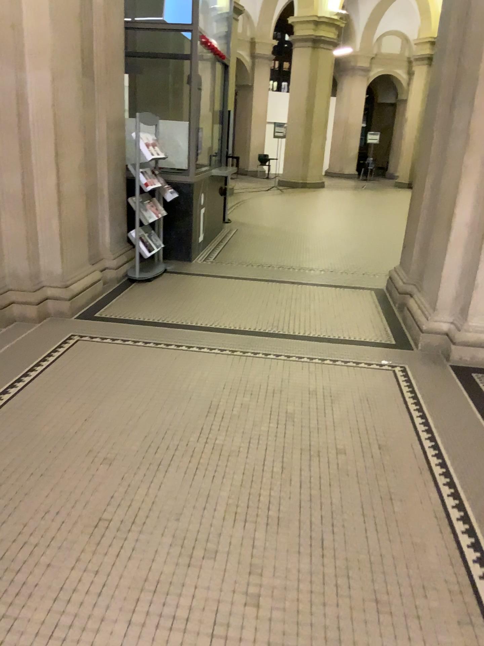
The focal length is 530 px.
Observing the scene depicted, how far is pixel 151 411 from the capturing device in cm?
294

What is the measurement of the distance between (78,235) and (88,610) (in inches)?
131

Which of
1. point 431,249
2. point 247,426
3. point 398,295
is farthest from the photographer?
point 398,295

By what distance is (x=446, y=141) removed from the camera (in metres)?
4.08

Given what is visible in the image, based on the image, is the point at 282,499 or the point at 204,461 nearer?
the point at 282,499

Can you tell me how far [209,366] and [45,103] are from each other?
7.30 ft

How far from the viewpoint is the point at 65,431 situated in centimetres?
269

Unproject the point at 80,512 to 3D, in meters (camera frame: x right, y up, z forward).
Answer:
(-0.64, -0.78, 2.14)

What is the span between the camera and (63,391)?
310 centimetres

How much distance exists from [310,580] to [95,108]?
434 centimetres

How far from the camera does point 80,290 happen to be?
4.54 m

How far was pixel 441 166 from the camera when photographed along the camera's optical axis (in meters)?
4.11

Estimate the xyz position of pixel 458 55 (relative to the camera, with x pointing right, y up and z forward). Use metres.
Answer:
(1.63, 1.94, 3.99)

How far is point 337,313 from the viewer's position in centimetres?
470

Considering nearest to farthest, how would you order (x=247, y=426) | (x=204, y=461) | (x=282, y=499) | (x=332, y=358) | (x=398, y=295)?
(x=282, y=499) → (x=204, y=461) → (x=247, y=426) → (x=332, y=358) → (x=398, y=295)

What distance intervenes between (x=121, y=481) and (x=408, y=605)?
4.06ft

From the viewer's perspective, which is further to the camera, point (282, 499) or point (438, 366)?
point (438, 366)

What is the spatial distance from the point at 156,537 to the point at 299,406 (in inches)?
51.3

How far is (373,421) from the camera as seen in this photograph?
299 centimetres

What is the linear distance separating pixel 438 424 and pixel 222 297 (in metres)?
2.47

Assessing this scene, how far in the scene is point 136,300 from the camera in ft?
15.7

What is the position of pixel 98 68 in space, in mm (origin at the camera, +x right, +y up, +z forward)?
(-1275, 2211, 4773)

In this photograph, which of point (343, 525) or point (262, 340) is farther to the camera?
point (262, 340)
